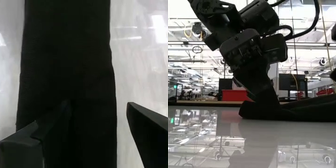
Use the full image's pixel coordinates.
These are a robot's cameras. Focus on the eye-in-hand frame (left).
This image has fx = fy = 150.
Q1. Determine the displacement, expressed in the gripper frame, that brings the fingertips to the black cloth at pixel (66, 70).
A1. The move is 2.3 cm to the left, 2.8 cm up and 1.1 cm forward.

